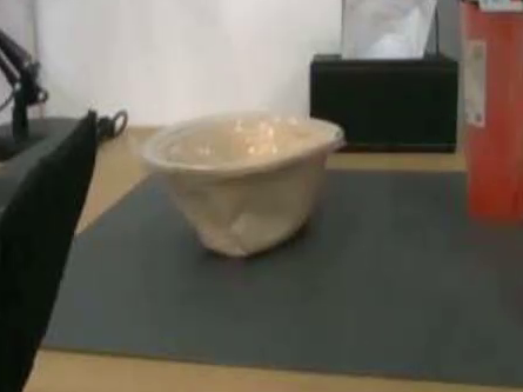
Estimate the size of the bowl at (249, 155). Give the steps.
Actual size ≈ 13.6 cm
Edges: (220, 115), (301, 227)
Size in pixels = √((301 - 220)² + (227 - 115)²) = 138 px
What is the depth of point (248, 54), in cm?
94.9
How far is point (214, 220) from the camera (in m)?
0.454
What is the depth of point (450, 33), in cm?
285.7
